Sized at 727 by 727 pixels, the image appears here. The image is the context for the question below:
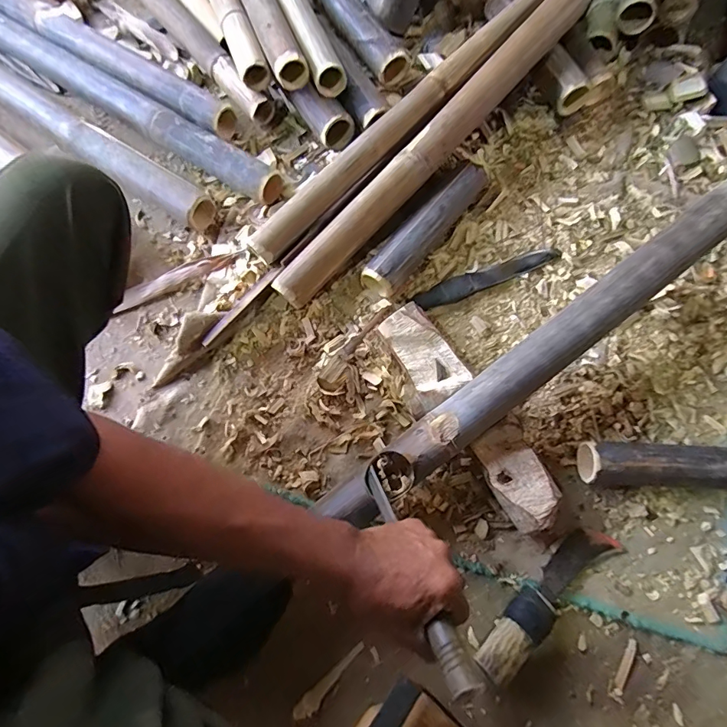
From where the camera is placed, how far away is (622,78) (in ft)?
2.44

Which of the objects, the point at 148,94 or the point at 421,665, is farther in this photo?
the point at 148,94

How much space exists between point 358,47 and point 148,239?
1.535ft

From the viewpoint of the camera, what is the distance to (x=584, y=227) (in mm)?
674

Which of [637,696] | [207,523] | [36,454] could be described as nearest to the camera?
[36,454]

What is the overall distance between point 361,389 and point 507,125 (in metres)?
0.51

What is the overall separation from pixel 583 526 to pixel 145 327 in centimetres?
66.9

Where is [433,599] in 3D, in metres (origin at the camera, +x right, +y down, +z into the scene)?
(0.058, 0.195, 0.355)

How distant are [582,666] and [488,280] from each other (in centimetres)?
52.5

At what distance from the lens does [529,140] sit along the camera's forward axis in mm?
714

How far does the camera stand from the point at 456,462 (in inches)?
22.84

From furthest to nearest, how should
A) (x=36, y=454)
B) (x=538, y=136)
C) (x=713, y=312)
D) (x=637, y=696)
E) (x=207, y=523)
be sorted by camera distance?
1. (x=538, y=136)
2. (x=713, y=312)
3. (x=637, y=696)
4. (x=207, y=523)
5. (x=36, y=454)

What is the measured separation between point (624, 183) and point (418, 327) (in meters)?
0.45

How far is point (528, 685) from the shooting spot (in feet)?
1.74

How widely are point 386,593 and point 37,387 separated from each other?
0.29 meters

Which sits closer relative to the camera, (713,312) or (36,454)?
(36,454)

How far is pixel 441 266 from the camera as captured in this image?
26.07 inches

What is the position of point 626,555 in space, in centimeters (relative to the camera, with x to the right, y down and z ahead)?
(34.5, 25.2, 56.5)

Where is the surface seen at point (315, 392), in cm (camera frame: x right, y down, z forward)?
(-6.7, 4.1, 60.3)

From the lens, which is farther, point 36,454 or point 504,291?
point 504,291

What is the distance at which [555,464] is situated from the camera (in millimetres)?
594

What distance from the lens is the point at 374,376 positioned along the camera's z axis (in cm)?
60.7

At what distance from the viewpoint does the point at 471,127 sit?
0.64 meters
